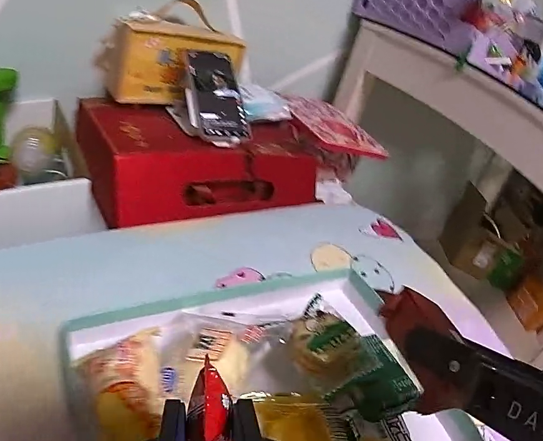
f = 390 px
true distance the spot at x=334, y=357 to the spot at x=226, y=436 (cm): 16.1
the spot at x=313, y=386 observed depth (cm): 24.6
relative depth the spot at x=165, y=107 wrt the spot at x=334, y=357 (cm): 35.6
nearer of the spot at x=456, y=249 and the spot at x=226, y=436: spot at x=226, y=436
estimated depth of the spot at x=230, y=341 (cm): 24.6
distance camera to the spot at x=203, y=332 (cm): 25.3
the spot at x=165, y=107 to the spot at x=203, y=332 dist (cm): 46.0
